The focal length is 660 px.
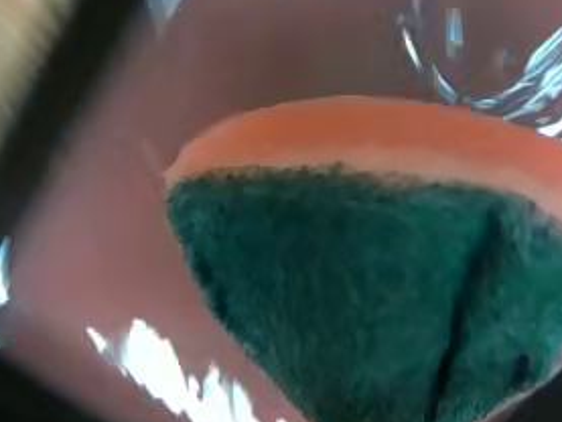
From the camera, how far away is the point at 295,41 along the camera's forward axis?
0.670 ft

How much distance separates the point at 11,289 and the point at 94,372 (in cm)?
4.1

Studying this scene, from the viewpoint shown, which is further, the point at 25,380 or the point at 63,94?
the point at 25,380

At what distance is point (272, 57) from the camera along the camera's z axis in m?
0.21

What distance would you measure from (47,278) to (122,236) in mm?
33

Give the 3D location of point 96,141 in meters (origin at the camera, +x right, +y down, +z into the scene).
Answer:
(-0.058, -0.022, 0.225)

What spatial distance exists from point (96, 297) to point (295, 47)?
0.363 feet

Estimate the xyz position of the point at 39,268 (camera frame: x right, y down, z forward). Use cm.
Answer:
(-8.2, 2.0, 24.0)

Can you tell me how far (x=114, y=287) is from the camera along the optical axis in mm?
237

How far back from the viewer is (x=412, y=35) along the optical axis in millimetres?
196

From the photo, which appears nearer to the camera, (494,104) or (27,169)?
(494,104)

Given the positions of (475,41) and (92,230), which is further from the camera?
(92,230)

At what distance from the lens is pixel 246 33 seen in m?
0.21

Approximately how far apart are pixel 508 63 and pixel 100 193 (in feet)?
0.45

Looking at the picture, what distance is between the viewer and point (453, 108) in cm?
19.8

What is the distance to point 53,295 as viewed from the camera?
9.53 inches

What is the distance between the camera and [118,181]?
0.744 ft

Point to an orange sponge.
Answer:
(394, 303)
